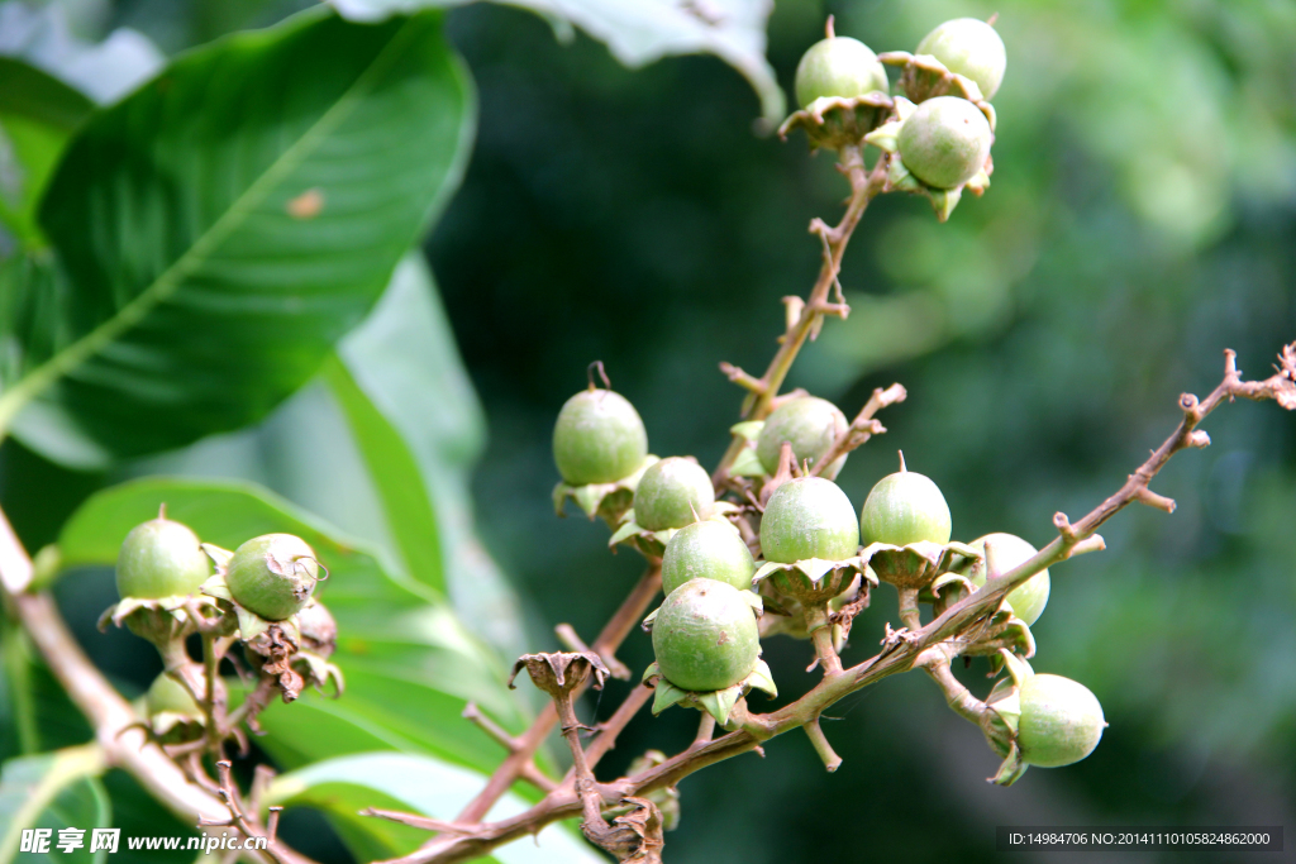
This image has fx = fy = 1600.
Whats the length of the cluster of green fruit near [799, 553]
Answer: 11.4 cm
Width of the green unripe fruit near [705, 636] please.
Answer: 2.0 cm
